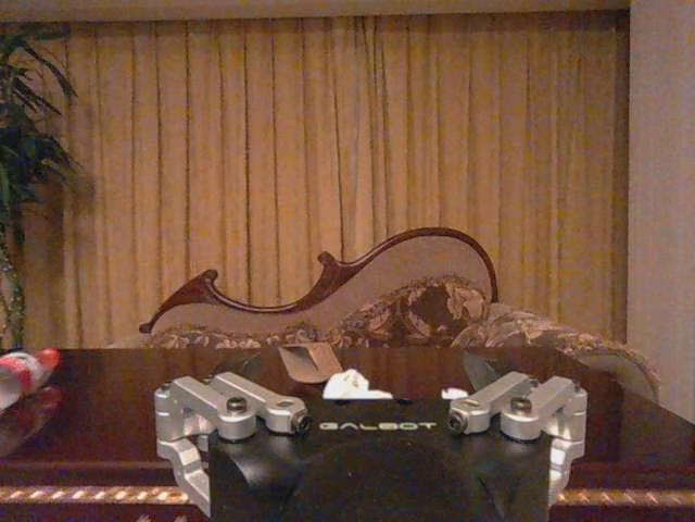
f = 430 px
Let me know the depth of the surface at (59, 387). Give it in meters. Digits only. 0.645
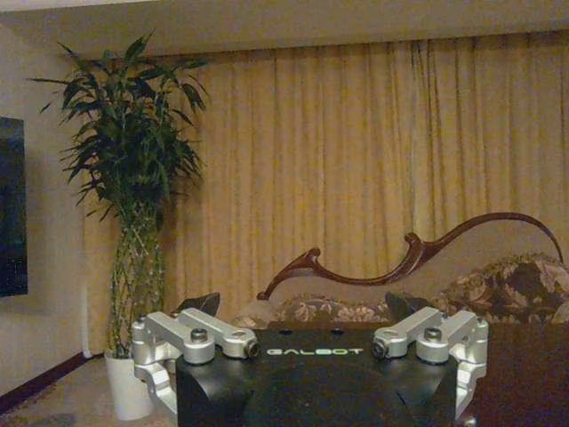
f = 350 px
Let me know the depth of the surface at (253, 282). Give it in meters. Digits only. 2.632
